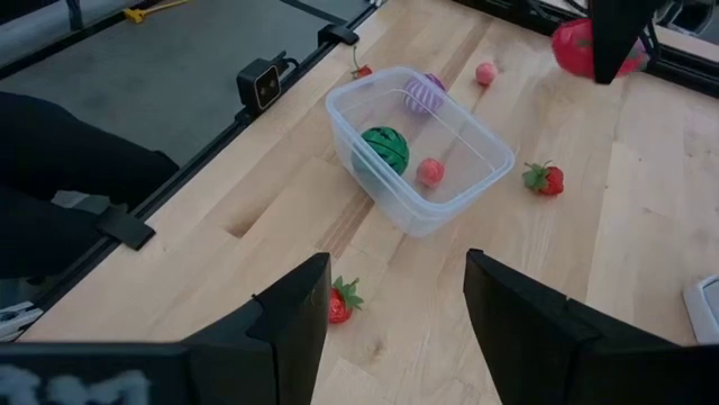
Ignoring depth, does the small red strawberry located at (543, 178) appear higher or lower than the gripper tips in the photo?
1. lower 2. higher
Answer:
2.
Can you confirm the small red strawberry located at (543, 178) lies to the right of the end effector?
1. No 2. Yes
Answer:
2.
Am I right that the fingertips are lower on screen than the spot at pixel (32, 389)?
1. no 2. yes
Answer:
1.
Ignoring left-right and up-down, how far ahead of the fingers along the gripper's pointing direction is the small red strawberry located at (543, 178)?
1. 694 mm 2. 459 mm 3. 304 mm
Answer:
3.
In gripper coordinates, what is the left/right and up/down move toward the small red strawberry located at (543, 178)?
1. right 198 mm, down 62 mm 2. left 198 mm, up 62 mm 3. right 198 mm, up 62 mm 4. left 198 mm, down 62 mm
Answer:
1.
